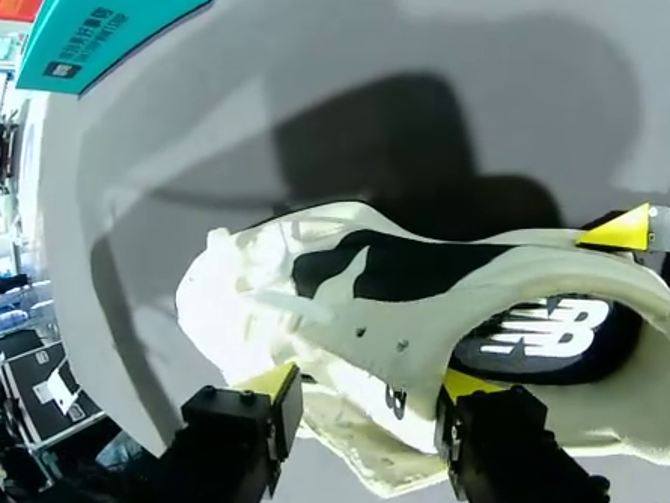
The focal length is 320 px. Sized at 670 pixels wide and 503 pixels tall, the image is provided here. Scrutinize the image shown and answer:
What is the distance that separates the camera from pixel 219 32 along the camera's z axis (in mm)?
217

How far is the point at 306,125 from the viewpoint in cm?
19.5

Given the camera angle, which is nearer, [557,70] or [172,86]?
[557,70]

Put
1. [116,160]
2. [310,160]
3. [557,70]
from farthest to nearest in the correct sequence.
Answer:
[116,160]
[310,160]
[557,70]

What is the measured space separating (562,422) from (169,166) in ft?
1.08

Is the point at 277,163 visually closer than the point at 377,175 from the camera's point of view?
No

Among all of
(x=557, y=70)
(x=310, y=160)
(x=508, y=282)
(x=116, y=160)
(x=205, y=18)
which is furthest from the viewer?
(x=116, y=160)

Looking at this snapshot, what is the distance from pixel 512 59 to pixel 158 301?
36.2cm

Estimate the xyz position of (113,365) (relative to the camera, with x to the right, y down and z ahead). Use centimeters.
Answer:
(-36.4, 17.9, 39.9)

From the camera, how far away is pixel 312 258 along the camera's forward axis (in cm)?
14.1

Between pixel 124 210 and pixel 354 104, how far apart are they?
0.29 metres

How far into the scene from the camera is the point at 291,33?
0.621ft

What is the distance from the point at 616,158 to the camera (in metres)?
0.12

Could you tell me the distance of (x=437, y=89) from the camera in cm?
15.7

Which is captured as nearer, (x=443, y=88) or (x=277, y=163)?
(x=443, y=88)

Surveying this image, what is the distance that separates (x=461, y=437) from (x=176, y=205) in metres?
0.27

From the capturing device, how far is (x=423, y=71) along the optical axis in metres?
0.16

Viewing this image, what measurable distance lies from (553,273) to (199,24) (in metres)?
0.33

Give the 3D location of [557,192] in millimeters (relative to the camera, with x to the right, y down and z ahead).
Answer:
(118, -32, 138)

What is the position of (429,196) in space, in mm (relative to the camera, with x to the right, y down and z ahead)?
(52, -31, 169)

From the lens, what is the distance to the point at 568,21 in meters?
0.11

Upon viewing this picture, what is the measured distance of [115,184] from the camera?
31.1cm

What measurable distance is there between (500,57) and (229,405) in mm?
203
